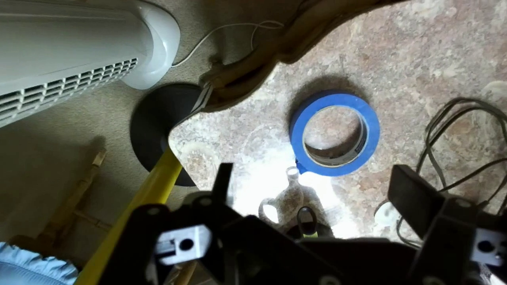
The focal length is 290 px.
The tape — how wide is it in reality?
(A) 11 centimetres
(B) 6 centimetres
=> (A)
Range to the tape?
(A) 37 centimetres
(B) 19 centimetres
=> (A)
